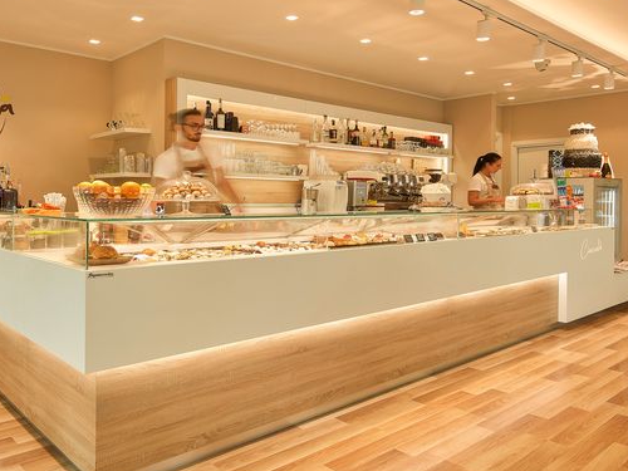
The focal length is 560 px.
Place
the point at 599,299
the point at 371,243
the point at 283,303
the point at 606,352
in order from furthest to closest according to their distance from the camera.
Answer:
the point at 599,299
the point at 606,352
the point at 371,243
the point at 283,303

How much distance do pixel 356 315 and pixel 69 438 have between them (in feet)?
5.29

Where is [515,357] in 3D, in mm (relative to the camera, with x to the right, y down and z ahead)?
(1621, 978, 4513)

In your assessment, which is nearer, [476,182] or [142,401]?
[142,401]

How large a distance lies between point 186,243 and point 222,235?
190mm

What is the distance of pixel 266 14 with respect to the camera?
5.17m

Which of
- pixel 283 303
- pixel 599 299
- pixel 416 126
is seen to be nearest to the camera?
pixel 283 303

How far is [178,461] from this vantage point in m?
2.63

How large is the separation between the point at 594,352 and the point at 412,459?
273 cm

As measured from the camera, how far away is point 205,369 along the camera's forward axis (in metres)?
2.69

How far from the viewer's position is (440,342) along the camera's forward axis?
4048mm

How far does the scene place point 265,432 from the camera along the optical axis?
299cm

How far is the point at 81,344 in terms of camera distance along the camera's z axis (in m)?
2.24

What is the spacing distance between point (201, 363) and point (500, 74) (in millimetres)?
6470

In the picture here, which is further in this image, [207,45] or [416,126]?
[416,126]

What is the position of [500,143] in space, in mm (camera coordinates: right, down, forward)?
(3352, -1650, 10036)

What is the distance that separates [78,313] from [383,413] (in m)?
1.85

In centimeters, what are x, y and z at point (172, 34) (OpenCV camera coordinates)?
(-146, -207, 576)

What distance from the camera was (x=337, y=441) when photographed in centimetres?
292

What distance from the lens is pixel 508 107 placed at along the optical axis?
10.0 m

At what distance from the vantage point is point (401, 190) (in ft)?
15.8

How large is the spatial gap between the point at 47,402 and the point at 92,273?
1016mm
